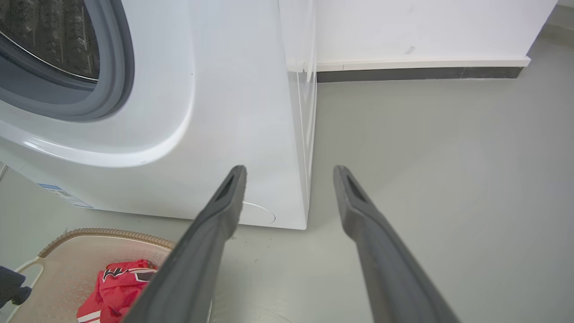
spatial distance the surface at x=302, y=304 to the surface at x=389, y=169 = 14.5 inches
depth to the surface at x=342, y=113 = 28.0 inches
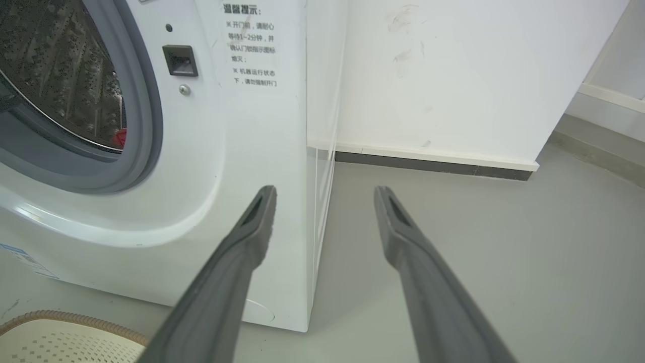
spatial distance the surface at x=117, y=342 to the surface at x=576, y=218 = 44.5 inches
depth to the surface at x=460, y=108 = 28.8 inches
